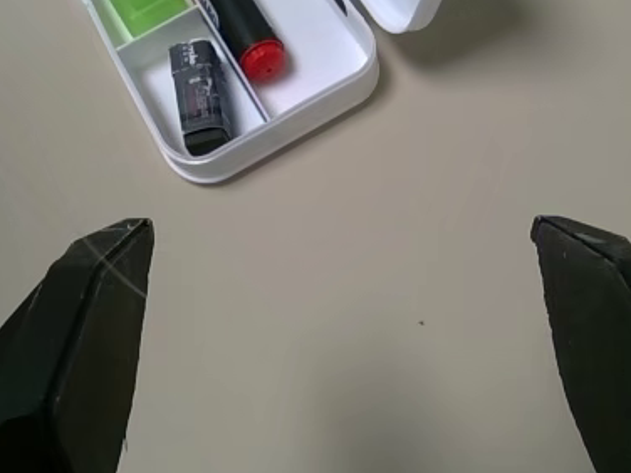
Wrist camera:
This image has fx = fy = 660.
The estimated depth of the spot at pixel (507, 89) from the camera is 24 cm.
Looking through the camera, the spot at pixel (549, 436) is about 20 cm away.
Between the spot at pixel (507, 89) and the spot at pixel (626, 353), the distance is 17 cm.
